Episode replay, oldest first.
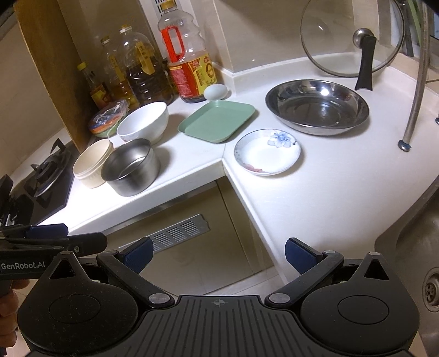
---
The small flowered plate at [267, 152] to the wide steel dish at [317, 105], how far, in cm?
~18.2 cm
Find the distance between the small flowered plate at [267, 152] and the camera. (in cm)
Depth: 32.4 cm.
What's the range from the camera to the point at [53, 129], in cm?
It's 68.1 cm away.
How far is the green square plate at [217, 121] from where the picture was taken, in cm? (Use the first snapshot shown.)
42.4 cm from the camera.
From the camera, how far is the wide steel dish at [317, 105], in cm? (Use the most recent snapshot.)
About 37.5 cm from the camera.
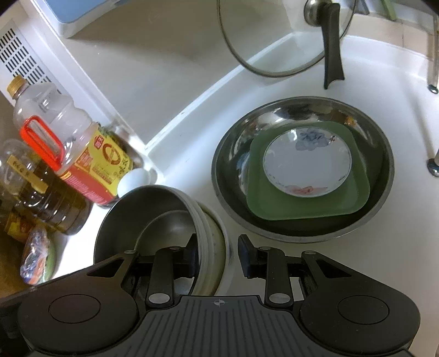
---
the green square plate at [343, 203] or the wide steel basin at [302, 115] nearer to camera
The green square plate is nearer the lens.
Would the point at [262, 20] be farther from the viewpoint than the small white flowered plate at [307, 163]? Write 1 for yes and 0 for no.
1
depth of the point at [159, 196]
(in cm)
About 15.6 cm from the camera.
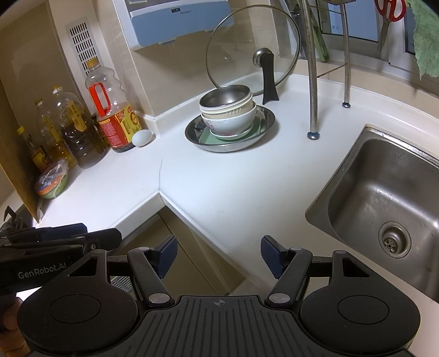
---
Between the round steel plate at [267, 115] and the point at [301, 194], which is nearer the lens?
It looks like the point at [301, 194] is nearer.
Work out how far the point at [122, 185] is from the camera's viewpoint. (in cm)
43.7 cm from the camera.
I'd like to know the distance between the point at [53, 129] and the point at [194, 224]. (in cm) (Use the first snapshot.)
About 81.2 cm.
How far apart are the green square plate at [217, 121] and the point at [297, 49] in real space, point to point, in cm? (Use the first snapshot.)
Looks like 32.8 cm.
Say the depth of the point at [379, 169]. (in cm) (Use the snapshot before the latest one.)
The depth is 16.6 cm.
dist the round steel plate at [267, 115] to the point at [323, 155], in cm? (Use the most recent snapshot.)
About 16.5 cm.
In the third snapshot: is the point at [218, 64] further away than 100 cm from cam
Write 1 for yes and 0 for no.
0
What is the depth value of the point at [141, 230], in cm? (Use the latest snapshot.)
Its depth is about 41.0 cm.
